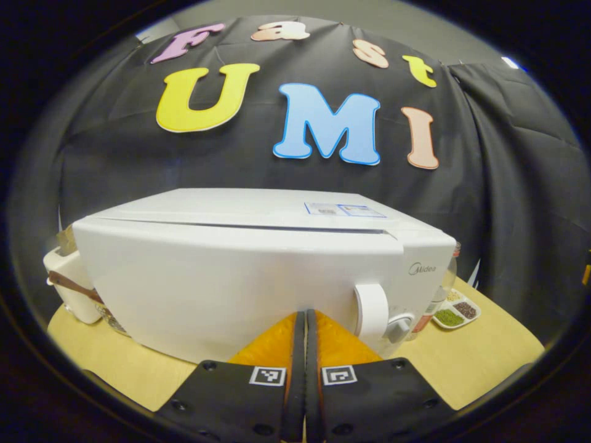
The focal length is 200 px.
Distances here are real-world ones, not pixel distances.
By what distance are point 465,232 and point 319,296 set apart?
95.1 cm

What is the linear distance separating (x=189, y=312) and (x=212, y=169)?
1.691ft

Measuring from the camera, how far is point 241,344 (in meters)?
0.158

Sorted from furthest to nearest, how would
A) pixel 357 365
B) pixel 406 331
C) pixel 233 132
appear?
pixel 233 132 > pixel 406 331 > pixel 357 365

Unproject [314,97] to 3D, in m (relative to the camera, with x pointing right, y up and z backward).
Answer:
(0.059, 0.474, -0.536)

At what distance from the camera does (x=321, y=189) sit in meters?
0.608

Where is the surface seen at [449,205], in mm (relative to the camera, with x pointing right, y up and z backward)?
(654, 84, -645)

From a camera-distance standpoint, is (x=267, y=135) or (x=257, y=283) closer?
(x=257, y=283)

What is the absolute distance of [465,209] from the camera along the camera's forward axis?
0.652 meters

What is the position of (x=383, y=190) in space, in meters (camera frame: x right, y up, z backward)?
(0.305, 0.124, -0.624)

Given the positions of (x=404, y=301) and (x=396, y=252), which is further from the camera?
(x=404, y=301)

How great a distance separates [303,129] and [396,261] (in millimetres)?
564

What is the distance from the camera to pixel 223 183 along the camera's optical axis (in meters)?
0.568

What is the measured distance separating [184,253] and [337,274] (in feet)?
0.372

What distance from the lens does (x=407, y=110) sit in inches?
22.64

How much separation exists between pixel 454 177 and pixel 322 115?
0.631 meters

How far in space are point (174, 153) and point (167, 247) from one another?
54.0 centimetres

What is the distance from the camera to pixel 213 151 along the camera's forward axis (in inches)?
20.99

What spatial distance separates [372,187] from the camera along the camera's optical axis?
0.620 meters

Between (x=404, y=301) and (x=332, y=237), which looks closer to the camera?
(x=332, y=237)

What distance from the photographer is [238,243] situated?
12.8cm

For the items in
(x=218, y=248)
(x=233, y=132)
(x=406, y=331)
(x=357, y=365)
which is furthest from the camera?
(x=233, y=132)

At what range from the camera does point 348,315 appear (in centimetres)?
14.8
